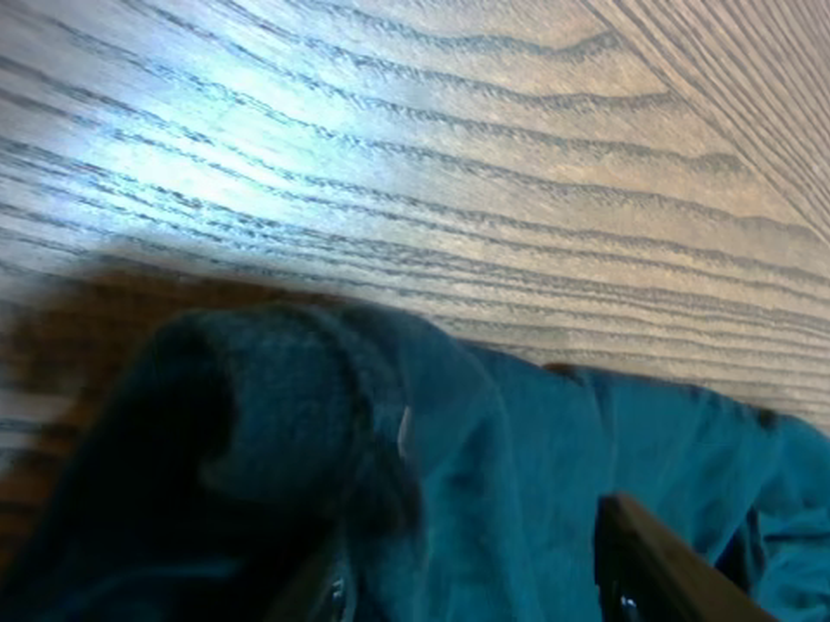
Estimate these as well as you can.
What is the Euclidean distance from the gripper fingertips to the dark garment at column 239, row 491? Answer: 42 millimetres
